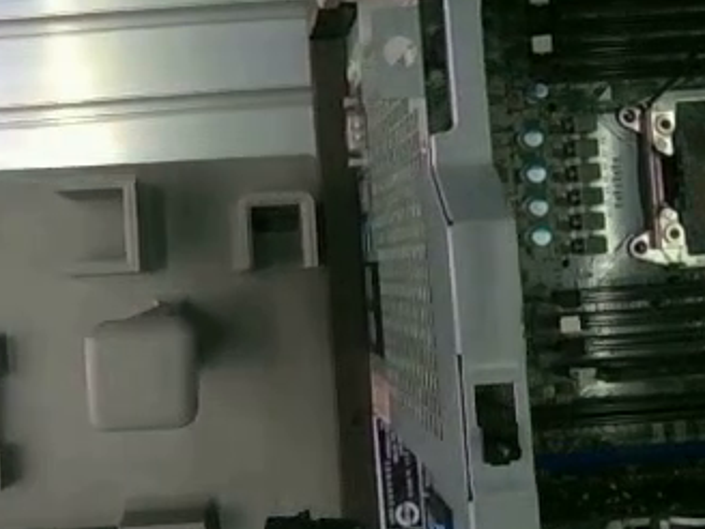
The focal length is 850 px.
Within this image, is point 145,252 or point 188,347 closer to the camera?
point 188,347

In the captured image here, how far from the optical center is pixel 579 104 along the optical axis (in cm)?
37.2

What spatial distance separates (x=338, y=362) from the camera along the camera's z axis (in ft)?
1.200

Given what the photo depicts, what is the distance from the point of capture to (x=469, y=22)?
0.227 m

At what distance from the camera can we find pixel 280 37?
374mm

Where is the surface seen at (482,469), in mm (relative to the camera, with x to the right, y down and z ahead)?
(31, 50, 213)

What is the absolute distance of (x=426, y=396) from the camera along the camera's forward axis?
0.837ft

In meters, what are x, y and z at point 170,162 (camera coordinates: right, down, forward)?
(-0.079, -0.045, 0.364)

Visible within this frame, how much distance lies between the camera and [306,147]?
374 mm

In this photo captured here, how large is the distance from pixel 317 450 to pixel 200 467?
50 millimetres

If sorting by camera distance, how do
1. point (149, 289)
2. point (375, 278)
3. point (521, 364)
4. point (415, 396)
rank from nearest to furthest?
point (521, 364), point (415, 396), point (375, 278), point (149, 289)

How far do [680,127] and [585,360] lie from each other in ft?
0.352

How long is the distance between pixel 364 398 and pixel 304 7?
173mm

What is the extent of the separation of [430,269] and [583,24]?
19.0 cm

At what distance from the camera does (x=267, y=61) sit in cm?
37.3

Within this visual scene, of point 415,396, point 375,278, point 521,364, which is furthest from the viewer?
point 375,278

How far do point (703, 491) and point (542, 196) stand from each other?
0.128 m

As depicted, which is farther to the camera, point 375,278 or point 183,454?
point 183,454

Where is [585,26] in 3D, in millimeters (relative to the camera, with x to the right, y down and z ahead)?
(99, -102, 371)

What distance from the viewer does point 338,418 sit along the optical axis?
0.370 meters

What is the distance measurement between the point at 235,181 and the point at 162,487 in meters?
0.135

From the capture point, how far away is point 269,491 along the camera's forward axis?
1.207 feet
